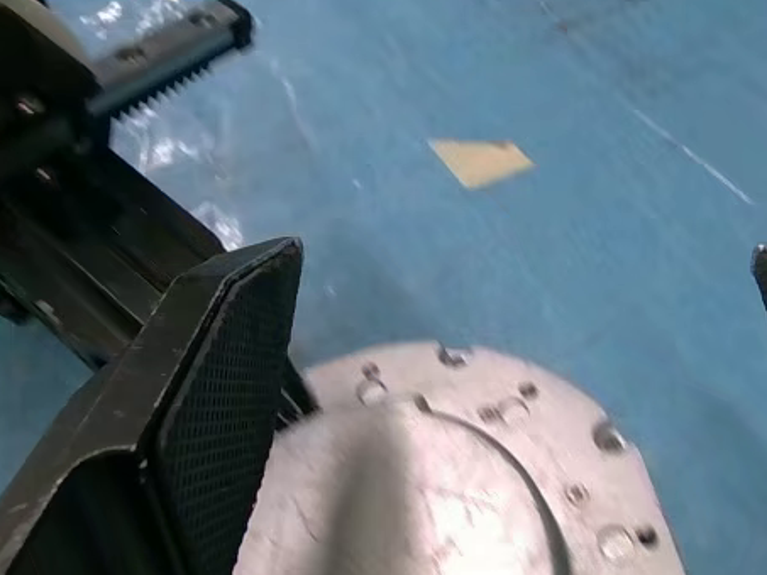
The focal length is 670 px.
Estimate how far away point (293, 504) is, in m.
0.109
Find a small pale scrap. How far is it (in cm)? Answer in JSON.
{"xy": [480, 164], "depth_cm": 22.2}
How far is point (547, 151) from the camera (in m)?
0.229
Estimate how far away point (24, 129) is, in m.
0.121
